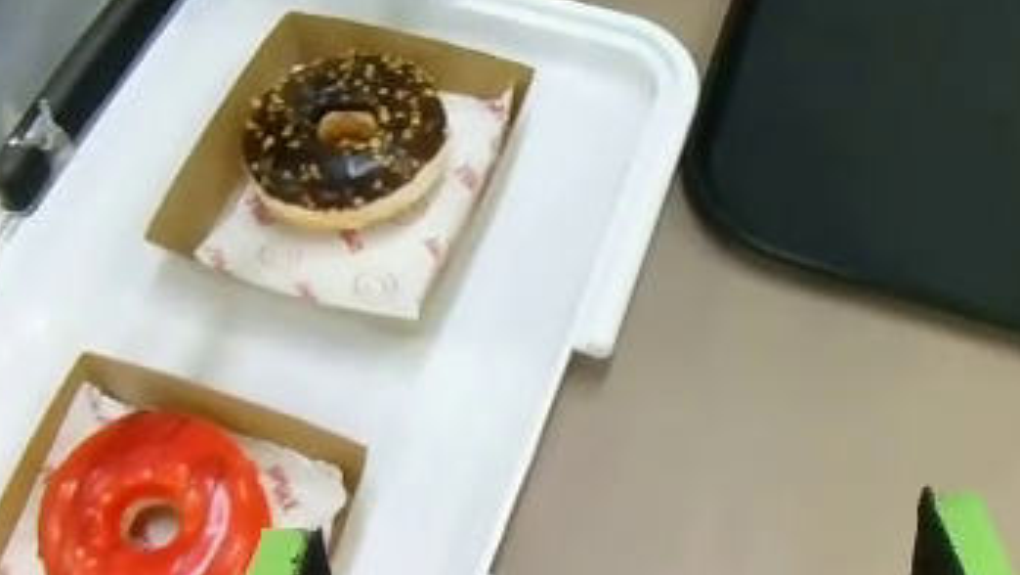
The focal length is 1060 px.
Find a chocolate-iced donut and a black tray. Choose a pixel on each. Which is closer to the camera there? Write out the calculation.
Chocolate-iced donut: at (344, 142), depth ≈ 45.1 cm
Black tray: at (948, 115), depth ≈ 51.4 cm
Comparison: 45.1 < 51.4
Answer: chocolate-iced donut
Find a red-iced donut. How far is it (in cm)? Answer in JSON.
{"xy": [148, 473], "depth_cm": 36.3}
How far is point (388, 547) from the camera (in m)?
0.39
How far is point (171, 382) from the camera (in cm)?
39.4
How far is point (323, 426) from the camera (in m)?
0.38
